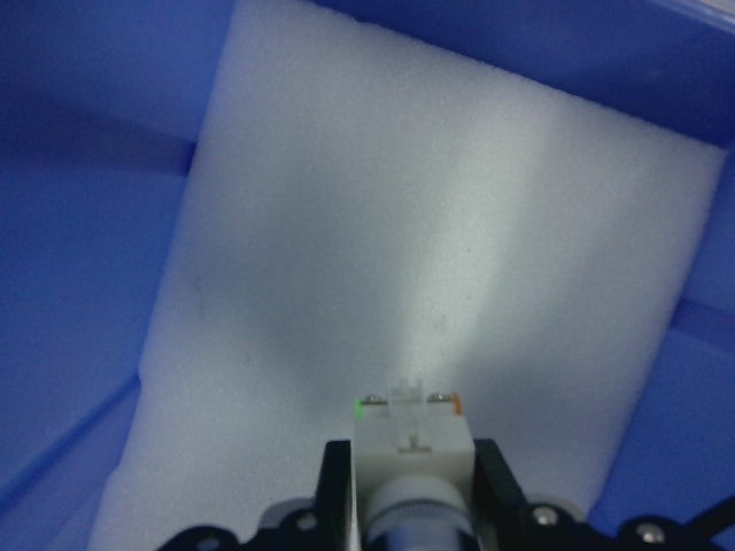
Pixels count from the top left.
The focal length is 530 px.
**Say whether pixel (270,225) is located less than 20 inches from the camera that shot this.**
yes

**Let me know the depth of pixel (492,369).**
9.0 inches

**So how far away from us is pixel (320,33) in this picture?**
8.0 inches

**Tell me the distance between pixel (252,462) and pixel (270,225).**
4.0 inches

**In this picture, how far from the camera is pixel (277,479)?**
9.1 inches

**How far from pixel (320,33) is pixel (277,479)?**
7.3 inches

